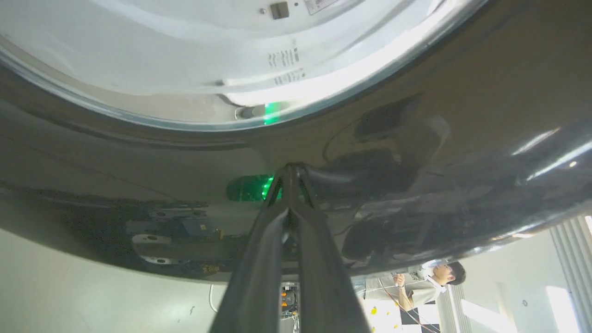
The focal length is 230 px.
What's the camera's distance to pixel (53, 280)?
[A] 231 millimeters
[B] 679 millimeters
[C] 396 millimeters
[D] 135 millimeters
[C]
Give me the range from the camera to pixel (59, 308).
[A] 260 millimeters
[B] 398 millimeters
[B]
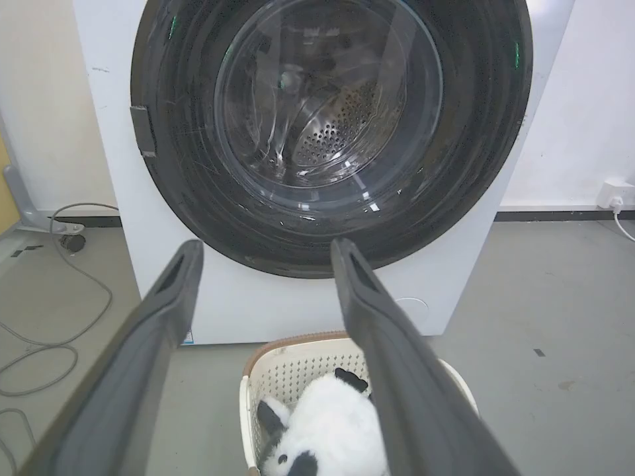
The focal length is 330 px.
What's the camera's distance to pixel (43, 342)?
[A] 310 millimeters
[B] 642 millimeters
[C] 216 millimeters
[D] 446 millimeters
[B]
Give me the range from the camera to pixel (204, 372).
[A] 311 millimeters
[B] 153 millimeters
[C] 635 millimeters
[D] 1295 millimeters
[C]
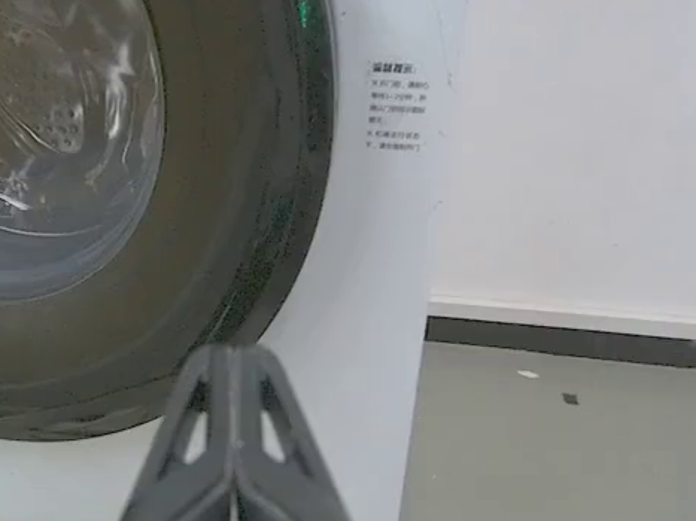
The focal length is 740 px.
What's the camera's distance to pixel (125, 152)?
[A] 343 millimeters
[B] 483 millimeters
[B]
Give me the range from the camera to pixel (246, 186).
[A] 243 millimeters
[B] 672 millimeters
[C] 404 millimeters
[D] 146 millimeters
[C]
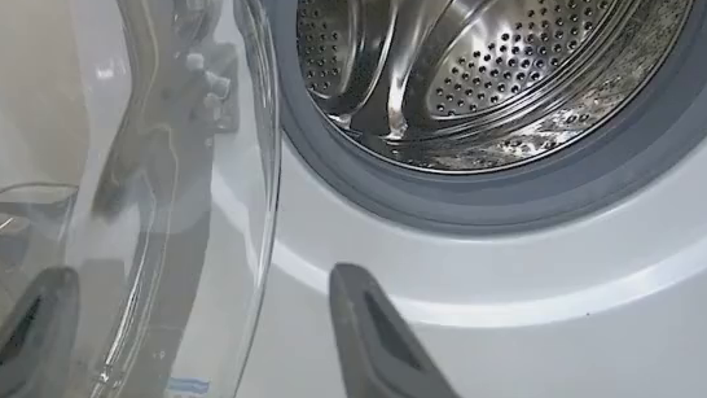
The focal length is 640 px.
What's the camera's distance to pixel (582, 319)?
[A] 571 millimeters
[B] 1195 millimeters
[A]
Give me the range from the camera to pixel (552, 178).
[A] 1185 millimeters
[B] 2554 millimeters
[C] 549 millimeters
[C]
